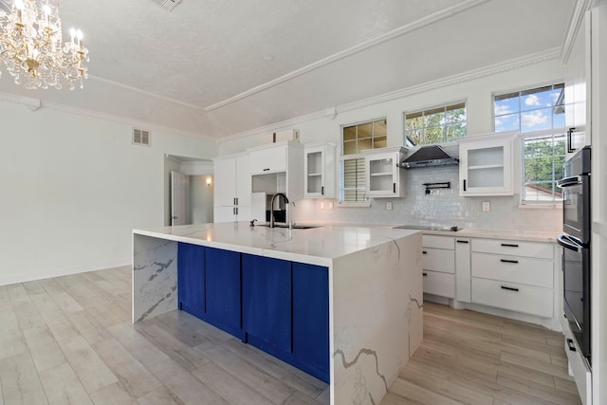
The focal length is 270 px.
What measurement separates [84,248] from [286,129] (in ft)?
13.8

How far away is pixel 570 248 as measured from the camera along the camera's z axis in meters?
1.64

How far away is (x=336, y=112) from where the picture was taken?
15.3 ft

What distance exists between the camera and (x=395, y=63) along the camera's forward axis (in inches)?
139

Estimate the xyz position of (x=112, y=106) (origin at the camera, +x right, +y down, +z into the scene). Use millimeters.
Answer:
(-3400, -1704, 4812)

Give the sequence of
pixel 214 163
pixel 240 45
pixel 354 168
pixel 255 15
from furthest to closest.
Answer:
pixel 214 163
pixel 354 168
pixel 240 45
pixel 255 15

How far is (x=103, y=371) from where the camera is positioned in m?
1.92

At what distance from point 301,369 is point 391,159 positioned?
9.53ft

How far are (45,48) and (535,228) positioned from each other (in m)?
5.19

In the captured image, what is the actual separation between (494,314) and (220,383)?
9.20 ft

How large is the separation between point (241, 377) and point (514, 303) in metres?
2.67

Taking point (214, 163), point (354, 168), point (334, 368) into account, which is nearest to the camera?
point (334, 368)

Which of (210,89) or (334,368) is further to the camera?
(210,89)

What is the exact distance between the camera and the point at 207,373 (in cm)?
191

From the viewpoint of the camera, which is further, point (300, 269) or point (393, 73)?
point (393, 73)

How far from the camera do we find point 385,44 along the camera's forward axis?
3.29 metres

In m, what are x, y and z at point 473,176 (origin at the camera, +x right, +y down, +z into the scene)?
(2.07, -0.31, 3.28)

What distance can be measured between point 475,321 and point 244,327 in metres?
2.30

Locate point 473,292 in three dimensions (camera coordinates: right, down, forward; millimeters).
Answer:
(1848, 978, 2936)

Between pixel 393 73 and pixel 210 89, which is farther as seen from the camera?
pixel 210 89

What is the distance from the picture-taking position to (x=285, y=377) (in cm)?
185

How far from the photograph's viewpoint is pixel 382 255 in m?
1.66

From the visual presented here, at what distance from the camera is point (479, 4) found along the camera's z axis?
2.63 metres
